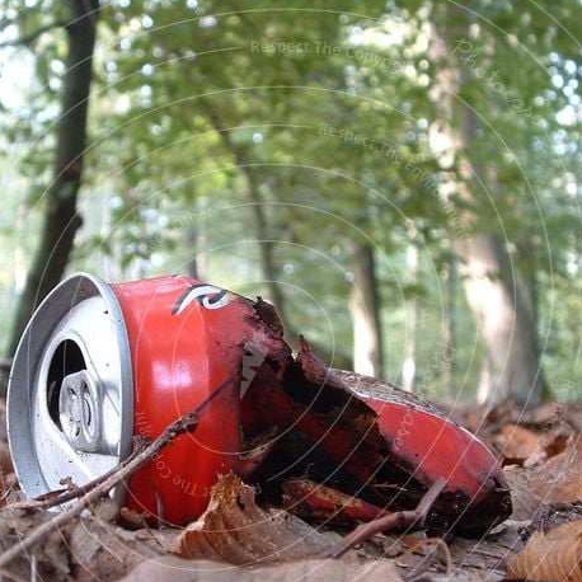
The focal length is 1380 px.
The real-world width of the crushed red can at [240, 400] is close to 5.3cm.
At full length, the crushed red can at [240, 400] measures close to 11.7cm.
